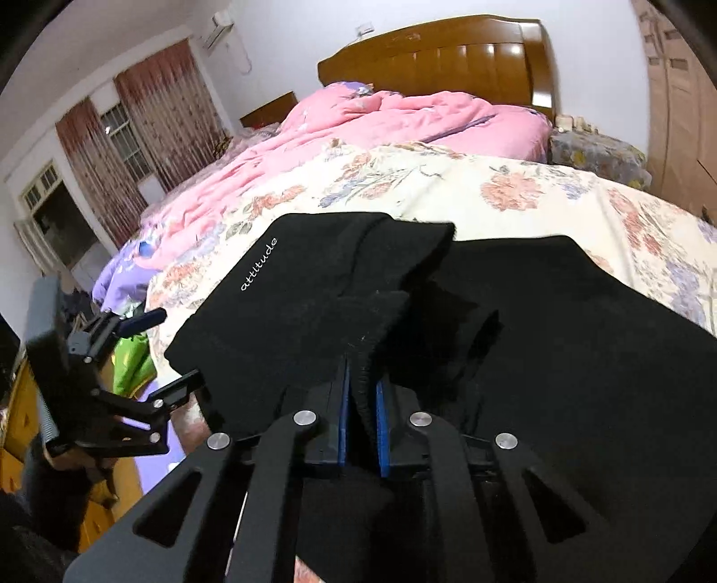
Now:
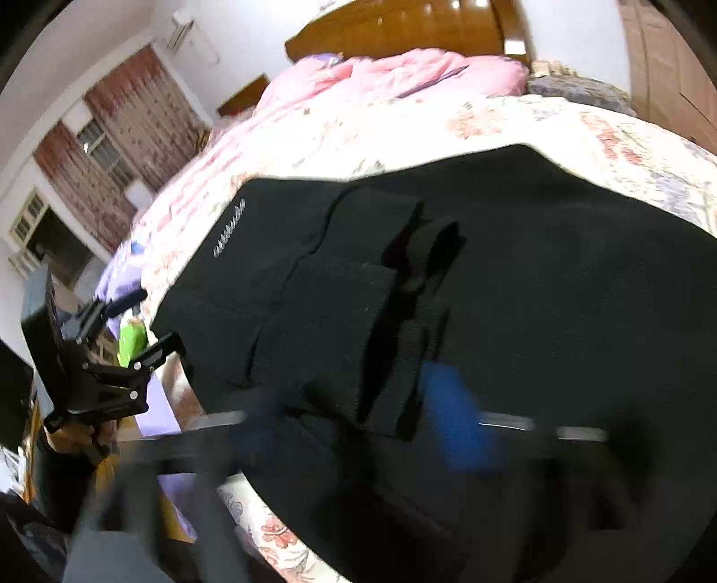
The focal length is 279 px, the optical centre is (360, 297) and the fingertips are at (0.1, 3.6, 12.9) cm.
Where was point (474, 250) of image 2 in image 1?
[511, 339]
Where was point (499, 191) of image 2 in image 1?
[536, 279]
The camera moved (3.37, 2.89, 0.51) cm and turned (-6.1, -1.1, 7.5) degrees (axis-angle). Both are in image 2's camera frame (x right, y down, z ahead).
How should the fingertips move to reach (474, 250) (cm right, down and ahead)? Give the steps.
Match in image 1: (511, 339)
Lens distortion: too large to triangulate
Depth by eye ≈ 16.3 cm
Right of the camera ≈ 7.2 cm
Down from the camera ≈ -2.9 cm
Offset = (right, down, depth) − fingertips = (7.2, -2.9, 16.3) − (0.1, 3.6, 12.9) = (7.1, -6.5, 3.4) cm
Between the fingers? no
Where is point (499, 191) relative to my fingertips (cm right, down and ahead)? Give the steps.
Match in image 1: (536, 279)
Lens distortion: too large to triangulate
Depth by eye ≈ 17.9 cm
Right of the camera ≈ 10.4 cm
Down from the camera ≈ -7.9 cm
Offset = (right, down, depth) − fingertips = (10.4, -7.9, 17.9) − (0.1, 3.6, 12.9) = (10.3, -11.5, 5.0) cm
Between the fingers? no
